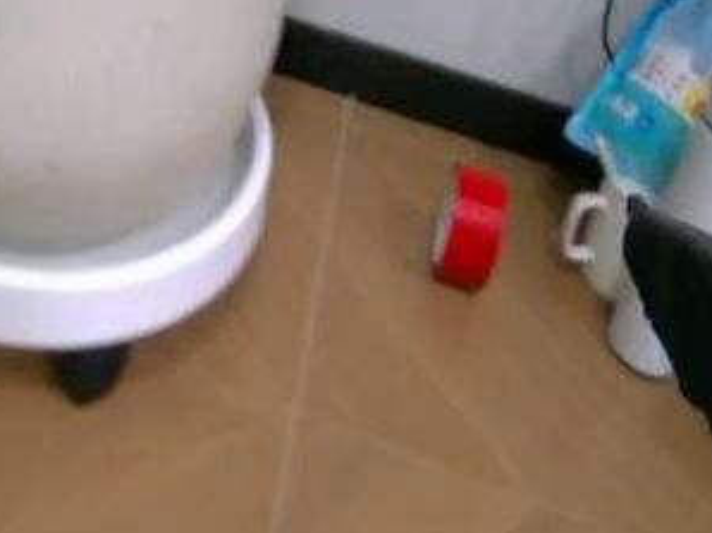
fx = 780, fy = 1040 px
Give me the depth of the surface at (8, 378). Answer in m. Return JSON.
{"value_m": 0.595}
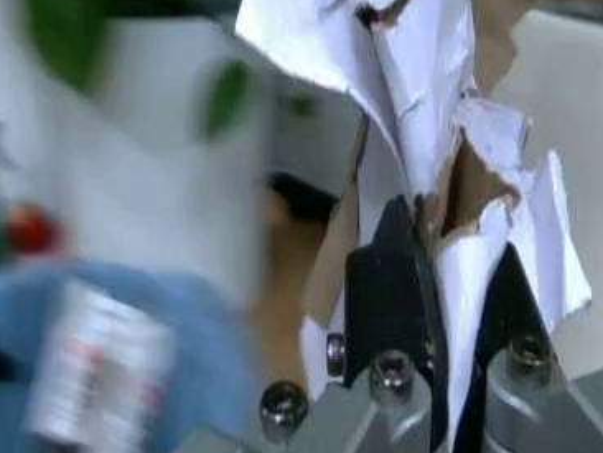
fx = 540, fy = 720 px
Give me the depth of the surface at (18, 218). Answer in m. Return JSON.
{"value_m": 1.122}
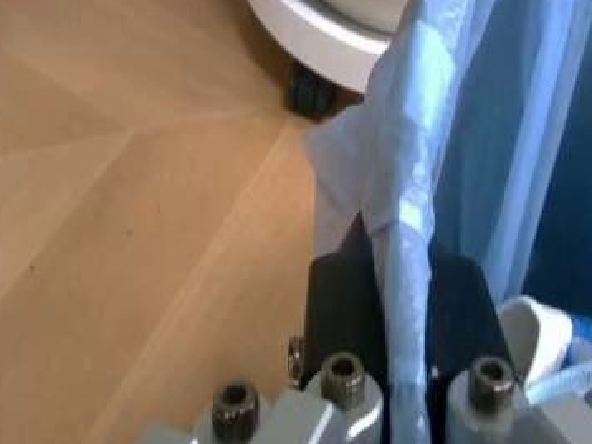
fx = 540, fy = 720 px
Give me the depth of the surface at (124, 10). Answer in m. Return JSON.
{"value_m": 0.713}
